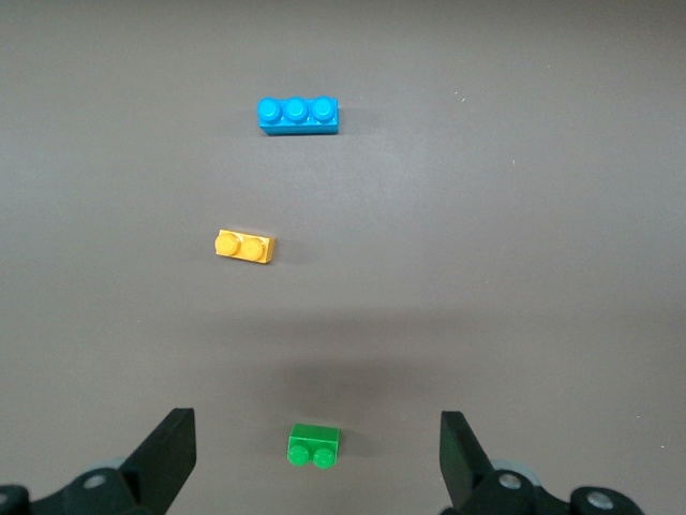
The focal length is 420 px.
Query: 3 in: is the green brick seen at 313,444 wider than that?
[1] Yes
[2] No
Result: [2]
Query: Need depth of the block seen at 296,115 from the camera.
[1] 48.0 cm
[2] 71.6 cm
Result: [1]
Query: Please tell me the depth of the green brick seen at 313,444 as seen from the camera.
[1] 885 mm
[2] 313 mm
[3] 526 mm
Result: [3]
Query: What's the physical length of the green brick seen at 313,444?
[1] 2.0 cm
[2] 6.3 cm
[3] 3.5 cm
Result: [2]
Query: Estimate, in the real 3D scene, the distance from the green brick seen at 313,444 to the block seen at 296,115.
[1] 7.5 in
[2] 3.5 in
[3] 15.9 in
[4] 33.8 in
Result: [3]
